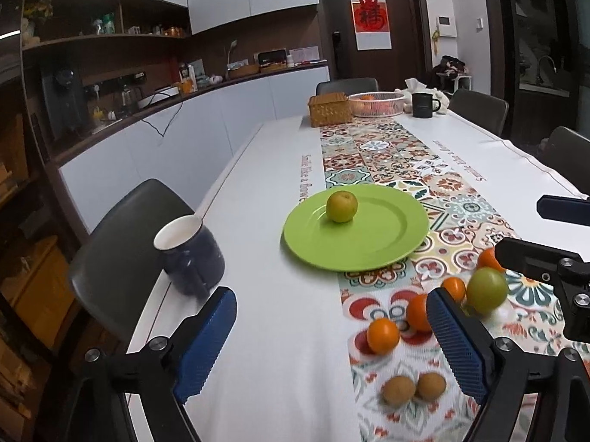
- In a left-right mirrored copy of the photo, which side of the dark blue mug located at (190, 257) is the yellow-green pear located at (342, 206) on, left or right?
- left
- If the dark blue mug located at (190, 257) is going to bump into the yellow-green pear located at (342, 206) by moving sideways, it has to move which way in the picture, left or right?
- right
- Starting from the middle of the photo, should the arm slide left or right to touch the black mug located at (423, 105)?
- right
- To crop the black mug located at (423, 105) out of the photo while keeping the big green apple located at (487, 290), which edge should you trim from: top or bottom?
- top
